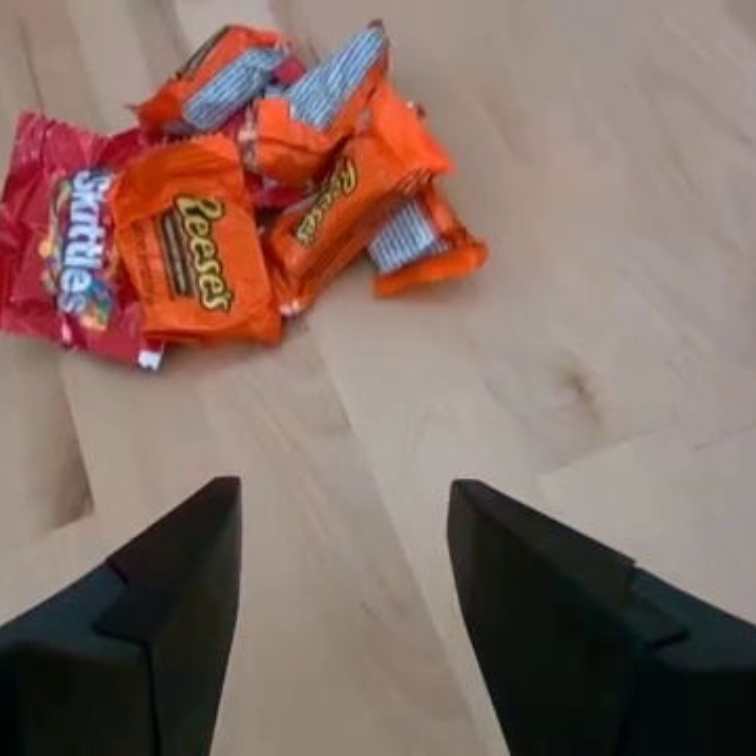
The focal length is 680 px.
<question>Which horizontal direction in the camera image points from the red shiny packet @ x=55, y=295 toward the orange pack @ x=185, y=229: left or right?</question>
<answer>right</answer>
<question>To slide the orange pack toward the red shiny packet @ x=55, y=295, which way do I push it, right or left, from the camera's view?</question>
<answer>left</answer>
